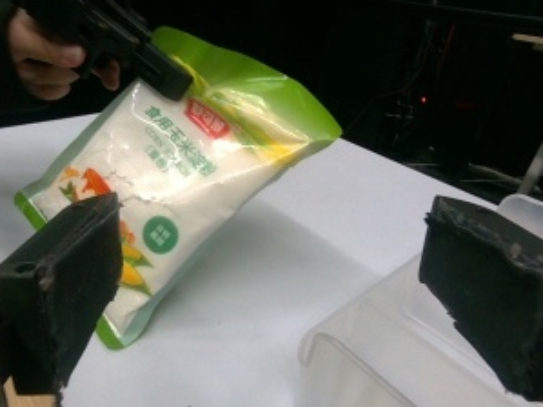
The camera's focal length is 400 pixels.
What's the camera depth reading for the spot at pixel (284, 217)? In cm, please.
42.4 cm
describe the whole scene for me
A green and white bag with corn pictures and Chinese text is tilted over a white table, its top corner held by a black gripper with a hand behind it. A clear plastic container sits at the lower right, and the camera's own black jaws show at the left and right edges. The background is dark, with a small red light in it.
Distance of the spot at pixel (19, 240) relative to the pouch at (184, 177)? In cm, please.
19.1 cm
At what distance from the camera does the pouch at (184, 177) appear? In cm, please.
26.4 cm
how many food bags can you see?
Just one
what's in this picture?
A wrist or gripper camera view of a green and white bag of corn starch held up over a white table by a black gripper, with a clear plastic container nearby.
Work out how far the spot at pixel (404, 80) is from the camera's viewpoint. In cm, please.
184.0 cm
